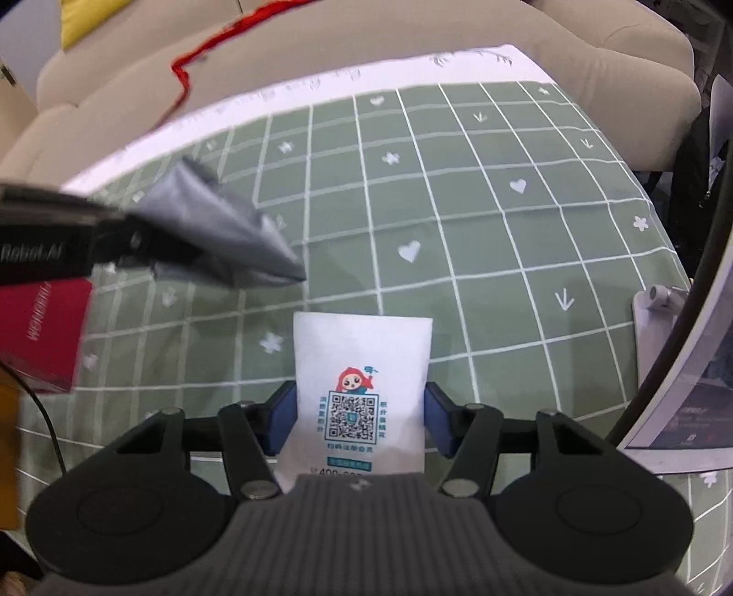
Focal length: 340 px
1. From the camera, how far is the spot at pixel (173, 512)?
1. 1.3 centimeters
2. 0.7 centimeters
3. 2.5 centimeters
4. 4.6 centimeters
4.
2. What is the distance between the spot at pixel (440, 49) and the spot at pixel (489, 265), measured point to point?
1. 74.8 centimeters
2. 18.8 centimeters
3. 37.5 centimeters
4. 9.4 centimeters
3.
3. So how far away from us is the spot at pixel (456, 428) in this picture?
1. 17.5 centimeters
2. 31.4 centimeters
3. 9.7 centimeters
3.
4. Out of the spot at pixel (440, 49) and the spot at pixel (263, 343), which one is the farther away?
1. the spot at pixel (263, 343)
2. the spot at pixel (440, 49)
2.
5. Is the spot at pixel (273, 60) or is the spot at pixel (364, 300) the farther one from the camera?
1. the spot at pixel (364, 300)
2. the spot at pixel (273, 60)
2.
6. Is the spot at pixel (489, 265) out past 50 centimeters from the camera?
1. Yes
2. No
2.
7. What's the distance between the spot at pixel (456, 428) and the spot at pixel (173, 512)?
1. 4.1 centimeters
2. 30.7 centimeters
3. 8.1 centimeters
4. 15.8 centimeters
3.
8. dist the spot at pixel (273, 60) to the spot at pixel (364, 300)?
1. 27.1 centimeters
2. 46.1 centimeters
2.
